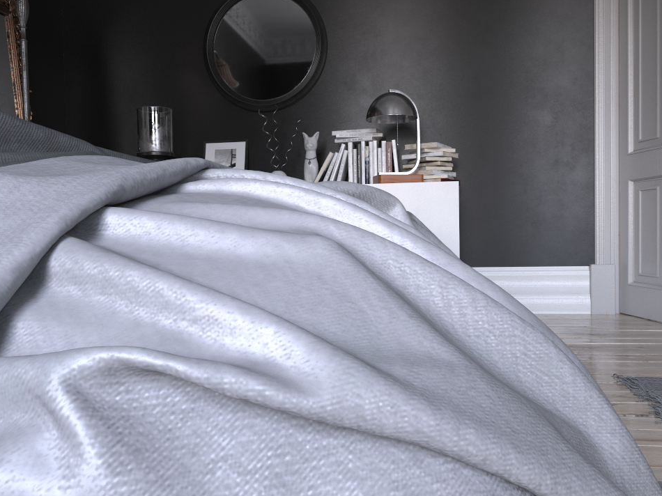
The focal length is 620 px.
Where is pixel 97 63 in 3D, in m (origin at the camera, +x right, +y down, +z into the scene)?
(-1.78, -1.41, 4.72)

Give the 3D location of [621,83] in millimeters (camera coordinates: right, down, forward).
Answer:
(1932, -1097, 4141)

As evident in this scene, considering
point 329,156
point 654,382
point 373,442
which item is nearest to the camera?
point 373,442

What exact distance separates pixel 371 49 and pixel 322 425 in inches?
166

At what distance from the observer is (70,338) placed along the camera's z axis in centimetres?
52

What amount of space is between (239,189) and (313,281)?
29cm

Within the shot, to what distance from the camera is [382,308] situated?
0.60 m

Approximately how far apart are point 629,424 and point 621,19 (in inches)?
126

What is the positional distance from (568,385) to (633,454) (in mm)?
126

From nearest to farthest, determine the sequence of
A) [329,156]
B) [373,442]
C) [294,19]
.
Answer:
[373,442] → [329,156] → [294,19]

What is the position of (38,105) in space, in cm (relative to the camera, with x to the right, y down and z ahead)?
(-210, -102, 443)

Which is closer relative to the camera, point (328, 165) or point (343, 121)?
point (328, 165)

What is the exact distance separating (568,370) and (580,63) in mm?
4003

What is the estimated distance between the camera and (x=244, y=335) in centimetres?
50

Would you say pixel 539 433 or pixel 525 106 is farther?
pixel 525 106

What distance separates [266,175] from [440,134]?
3.59m

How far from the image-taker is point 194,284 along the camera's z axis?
533mm

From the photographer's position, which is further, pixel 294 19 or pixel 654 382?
pixel 294 19

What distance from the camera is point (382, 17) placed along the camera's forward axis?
4387 mm

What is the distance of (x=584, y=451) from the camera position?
2.22ft

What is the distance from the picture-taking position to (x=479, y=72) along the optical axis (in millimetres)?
4302

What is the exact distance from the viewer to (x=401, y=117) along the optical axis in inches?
157

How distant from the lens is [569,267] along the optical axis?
4249 mm
